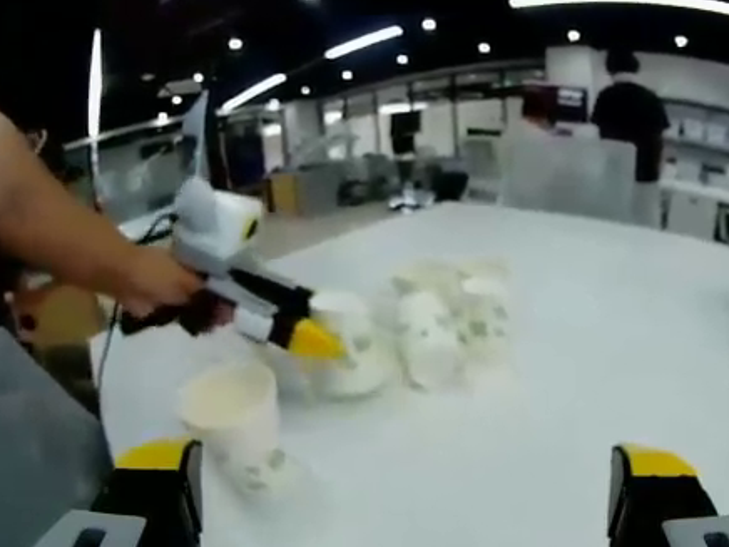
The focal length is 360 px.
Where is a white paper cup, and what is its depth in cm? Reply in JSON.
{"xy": [428, 345], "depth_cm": 32.4}
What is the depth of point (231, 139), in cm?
519.3
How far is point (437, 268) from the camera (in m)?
0.411
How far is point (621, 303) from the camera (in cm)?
46.4
